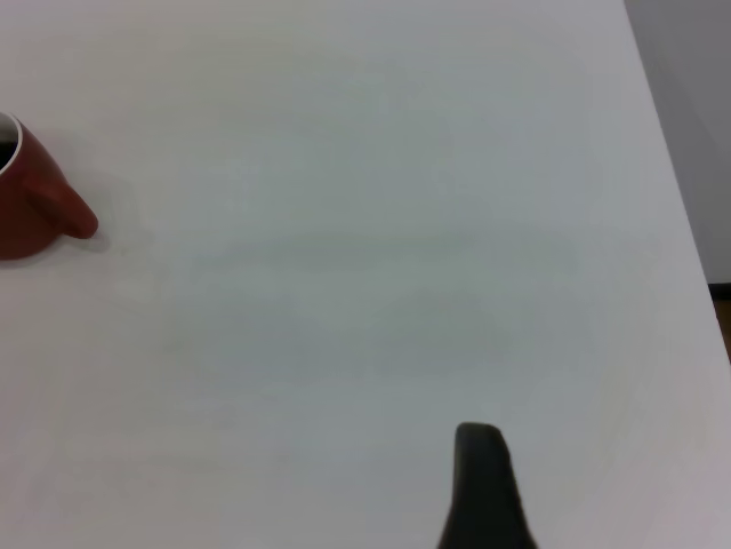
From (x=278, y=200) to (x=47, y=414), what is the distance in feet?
0.767

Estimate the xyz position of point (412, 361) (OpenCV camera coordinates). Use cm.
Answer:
(3.9, 5.9, 50.4)

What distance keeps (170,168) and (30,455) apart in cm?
24.9

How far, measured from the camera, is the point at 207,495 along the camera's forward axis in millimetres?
455

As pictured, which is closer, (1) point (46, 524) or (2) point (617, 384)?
(1) point (46, 524)

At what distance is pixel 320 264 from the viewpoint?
1.780 feet

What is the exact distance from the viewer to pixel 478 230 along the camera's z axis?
562 mm

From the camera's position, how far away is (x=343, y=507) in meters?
0.453

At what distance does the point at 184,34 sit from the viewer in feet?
2.174

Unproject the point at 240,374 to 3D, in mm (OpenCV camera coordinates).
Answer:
(-85, 67, 497)

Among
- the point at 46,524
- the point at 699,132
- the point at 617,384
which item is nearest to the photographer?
the point at 46,524

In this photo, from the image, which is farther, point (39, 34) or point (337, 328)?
point (39, 34)

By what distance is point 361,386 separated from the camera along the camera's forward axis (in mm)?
495

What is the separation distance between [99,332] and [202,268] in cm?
8.8

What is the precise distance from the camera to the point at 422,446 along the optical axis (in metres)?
0.474

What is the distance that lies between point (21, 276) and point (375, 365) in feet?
0.911

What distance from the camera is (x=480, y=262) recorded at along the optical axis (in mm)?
547

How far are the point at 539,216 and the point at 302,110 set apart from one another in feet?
0.746

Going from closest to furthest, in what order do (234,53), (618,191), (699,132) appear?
(618,191)
(234,53)
(699,132)

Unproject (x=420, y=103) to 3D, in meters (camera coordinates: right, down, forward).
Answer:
(0.055, -0.159, 0.627)

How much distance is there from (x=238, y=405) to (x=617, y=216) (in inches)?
13.29

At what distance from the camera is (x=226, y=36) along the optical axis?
2.175 ft

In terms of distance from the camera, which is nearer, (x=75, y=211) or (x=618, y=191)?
(x=75, y=211)
